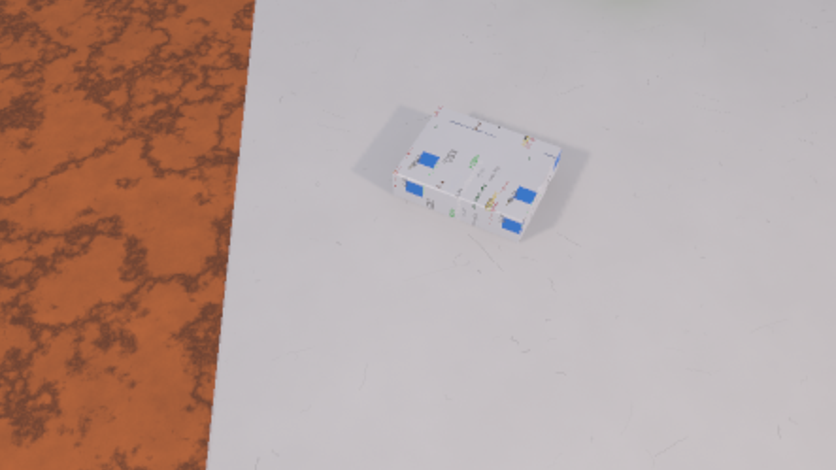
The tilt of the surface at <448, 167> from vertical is 90 deg.
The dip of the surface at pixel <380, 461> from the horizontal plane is 0 deg.
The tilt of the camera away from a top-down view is 37 deg.
